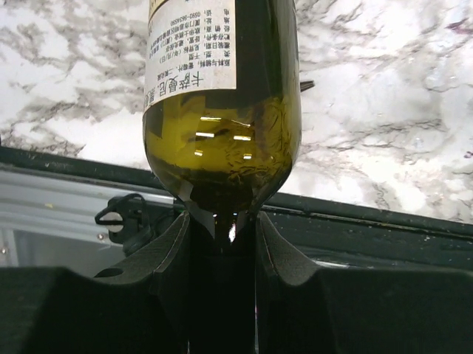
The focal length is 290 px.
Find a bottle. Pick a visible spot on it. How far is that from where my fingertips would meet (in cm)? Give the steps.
Where the fingertips would meet: pixel (225, 217), depth ~ 14.9 cm
Bottle: pixel (222, 114), depth ~ 10.4 cm
Forward = object depth - fingertip depth = 10.4 - 14.9 = -4.5 cm
Right of the fingertips ~ 0.1 cm
Down from the fingertips ~ -4.3 cm
Distance = sqrt(forward**2 + right**2 + down**2) = sqrt((-4.5)**2 + 0.1**2 + (-4.3)**2) = 6.2 cm
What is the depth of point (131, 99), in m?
0.347
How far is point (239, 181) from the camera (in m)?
0.109
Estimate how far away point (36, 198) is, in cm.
40.9
